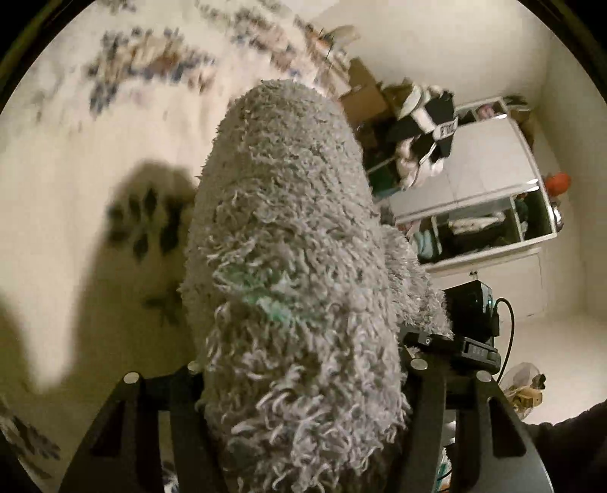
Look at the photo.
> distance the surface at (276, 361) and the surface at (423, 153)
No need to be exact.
It comes to 196 cm.
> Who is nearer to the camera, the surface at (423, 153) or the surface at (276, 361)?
The surface at (276, 361) is in front.
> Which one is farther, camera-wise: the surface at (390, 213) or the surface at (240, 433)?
the surface at (390, 213)
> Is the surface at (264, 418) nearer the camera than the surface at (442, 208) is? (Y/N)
Y
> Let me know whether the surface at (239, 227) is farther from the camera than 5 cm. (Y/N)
Y
